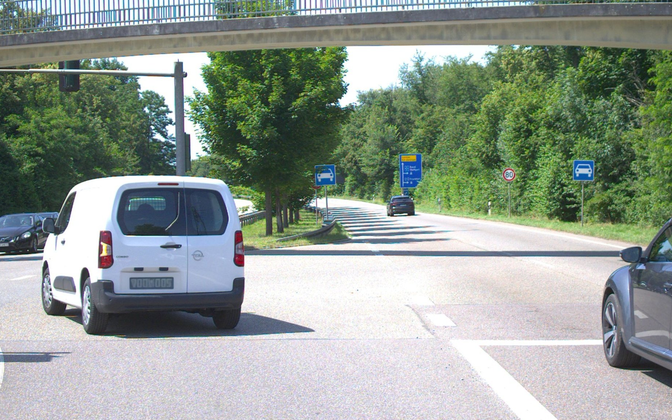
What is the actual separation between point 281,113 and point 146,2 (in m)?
10.2

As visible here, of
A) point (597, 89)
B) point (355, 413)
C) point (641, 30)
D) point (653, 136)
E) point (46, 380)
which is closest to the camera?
point (355, 413)

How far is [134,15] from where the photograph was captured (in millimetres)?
34272

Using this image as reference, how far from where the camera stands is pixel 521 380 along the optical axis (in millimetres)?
10652

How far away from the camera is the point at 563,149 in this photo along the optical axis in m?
57.1

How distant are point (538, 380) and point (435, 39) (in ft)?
74.9

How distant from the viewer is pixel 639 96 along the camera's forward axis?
53070 mm

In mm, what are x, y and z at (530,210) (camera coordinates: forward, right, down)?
(71600, 11151, 20)

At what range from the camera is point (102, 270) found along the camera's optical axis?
1367cm

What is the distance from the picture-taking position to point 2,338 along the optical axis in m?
13.9

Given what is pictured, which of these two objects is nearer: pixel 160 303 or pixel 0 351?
pixel 0 351

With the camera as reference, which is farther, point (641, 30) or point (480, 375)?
point (641, 30)

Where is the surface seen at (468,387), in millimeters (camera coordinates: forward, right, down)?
(10137, 1077, 1435)

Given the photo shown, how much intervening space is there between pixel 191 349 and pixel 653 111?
33749mm

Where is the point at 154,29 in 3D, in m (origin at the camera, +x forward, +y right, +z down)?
(34.12, -4.98, -4.90)

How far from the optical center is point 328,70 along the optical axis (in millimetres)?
44426

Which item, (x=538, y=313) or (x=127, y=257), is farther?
(x=538, y=313)

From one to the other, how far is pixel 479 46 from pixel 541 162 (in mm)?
34123

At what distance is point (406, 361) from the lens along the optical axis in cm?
1189

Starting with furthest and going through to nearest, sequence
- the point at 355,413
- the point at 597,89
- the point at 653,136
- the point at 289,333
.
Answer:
the point at 597,89
the point at 653,136
the point at 289,333
the point at 355,413

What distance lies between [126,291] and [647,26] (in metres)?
21.2

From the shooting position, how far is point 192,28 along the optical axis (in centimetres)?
3374

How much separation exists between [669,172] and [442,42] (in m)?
13.8
